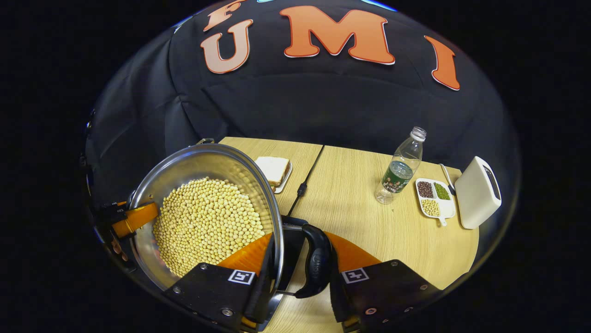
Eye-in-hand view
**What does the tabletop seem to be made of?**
Light-coloured wood

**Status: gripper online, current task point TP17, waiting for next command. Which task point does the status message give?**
TP17

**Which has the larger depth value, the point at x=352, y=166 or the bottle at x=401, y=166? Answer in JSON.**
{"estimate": "point at x=352, y=166"}

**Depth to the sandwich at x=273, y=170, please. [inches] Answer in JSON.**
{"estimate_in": 15.1}

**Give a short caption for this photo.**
Gripper beside a pot of beans

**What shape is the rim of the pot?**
Round

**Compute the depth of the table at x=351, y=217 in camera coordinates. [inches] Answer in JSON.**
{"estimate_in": 12.4}

